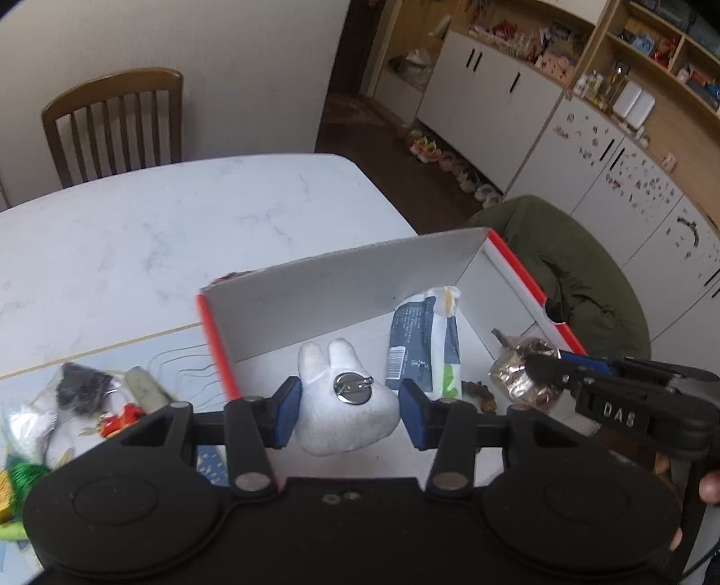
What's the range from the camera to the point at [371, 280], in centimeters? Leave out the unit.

28.4

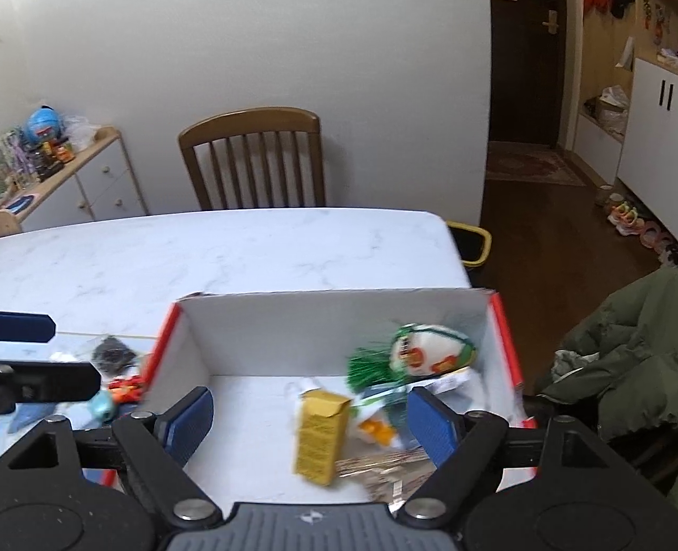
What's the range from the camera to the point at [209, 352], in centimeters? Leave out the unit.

35.3

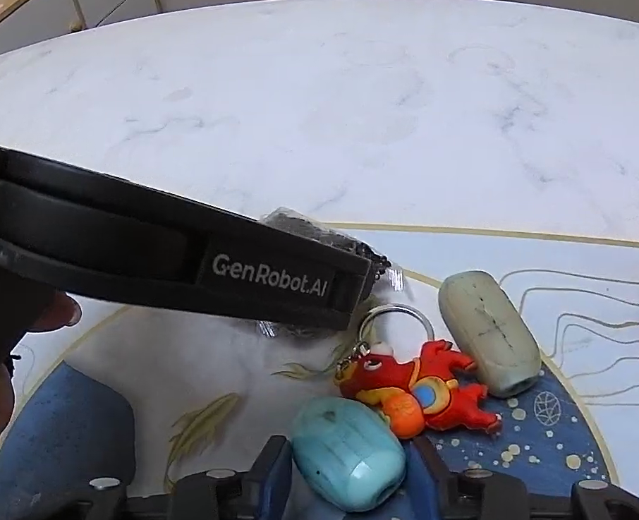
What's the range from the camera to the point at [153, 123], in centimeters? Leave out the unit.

32.8

